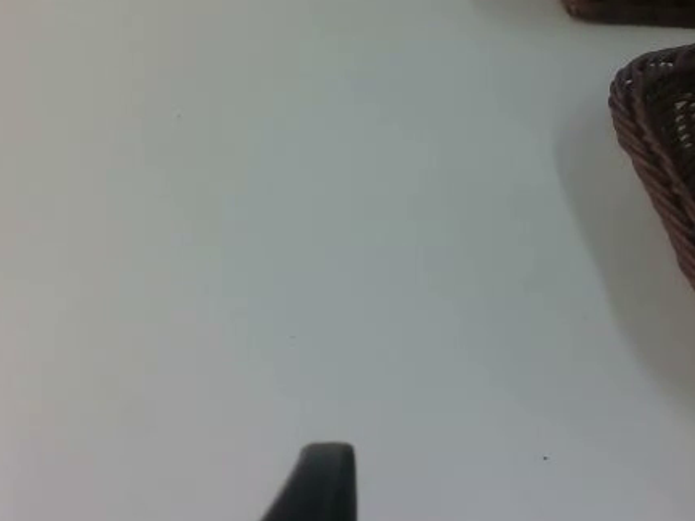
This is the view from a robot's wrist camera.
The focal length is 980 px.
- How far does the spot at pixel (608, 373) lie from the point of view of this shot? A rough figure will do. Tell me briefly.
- I'd say 45 cm.
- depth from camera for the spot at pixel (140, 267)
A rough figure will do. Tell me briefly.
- Depth: 51 cm.
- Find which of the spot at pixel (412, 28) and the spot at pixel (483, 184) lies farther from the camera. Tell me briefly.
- The spot at pixel (412, 28) is farther.
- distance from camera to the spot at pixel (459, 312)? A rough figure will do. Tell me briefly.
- Estimated at 47 cm.
